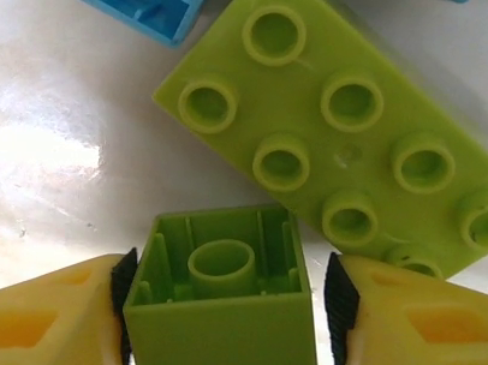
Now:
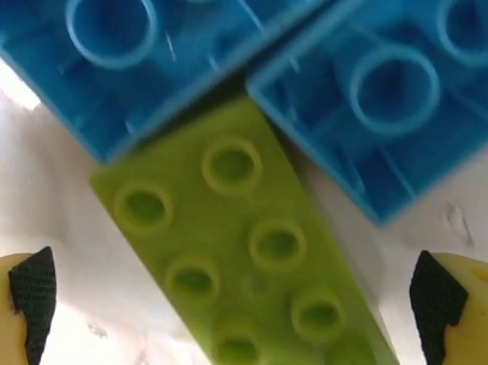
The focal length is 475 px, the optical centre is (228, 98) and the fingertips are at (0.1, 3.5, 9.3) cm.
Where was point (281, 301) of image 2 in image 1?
[380, 163]
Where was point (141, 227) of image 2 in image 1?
[213, 126]
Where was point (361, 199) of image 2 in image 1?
out of view
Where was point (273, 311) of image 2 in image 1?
[375, 171]
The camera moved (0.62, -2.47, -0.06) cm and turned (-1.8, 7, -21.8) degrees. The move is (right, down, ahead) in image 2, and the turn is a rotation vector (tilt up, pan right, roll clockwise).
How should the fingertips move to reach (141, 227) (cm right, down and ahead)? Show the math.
Same point in image 1: (213, 126)
Lens distortion: small
Without the rotation = (213, 126) rotated by (1.8, -7, 21.8) degrees = (149, 93)
Disparity in y = 93 - 227 = -134 px
Pixels from centre = 93 - 98 = -5 px
Depth = (focal length * move down - pixels from centre * move ahead) / disparity = (475 * (-2.47) - (-5) * (-0.06)) / (-134) = (-1173.25 - 0.3) / (-134) = -1173.55 / (-134) = 8.8 cm
Right of the camera = (x - centre x) * depth / focal length = (141 - 228) * 8.8 / 475 = -1.6 cm
Down from the camera = (y - centre y) * depth / focal length = (227 - 98) * 8.8 / 475 = 2.4 cm
From the fingertips = (right, down, depth) - fingertips = (-1.6, 2.4, 8.8) - (0.1, 3.5, 9.3) = (-1.7, -1.1, -0.5) cm
Is that point where the fingertips would close? maybe
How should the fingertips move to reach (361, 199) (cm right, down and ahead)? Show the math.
Same point in image 1: out of view, so can't triangulate
Depth by eye: about 7.3 cm
Right of the camera = (x - centre x) * depth / focal length = (361 - 228) * 7.3 / 475 = 2.0 cm
Down from the camera = (y - centre y) * depth / focal length = (199 - 98) * 7.3 / 475 = 1.6 cm
From the fingertips = (right, down, depth) - fingertips = (2.0, 1.6, 7.3) - (0.1, 3.5, 9.3) = (1.9, -1.9, -2.0) cm
Is that point where the fingertips would close? no
